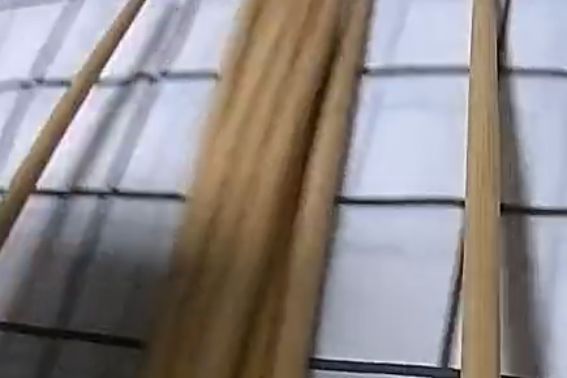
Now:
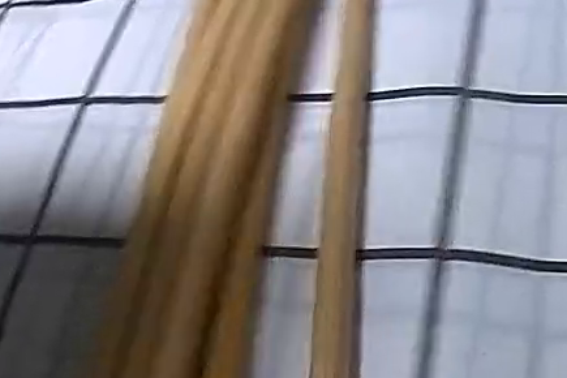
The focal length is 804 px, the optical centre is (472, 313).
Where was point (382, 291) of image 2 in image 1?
out of view
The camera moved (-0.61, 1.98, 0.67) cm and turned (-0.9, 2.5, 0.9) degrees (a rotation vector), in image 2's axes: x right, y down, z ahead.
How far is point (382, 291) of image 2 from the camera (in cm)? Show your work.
In image 1: out of view, so can't triangulate
Depth ≈ 14.5 cm
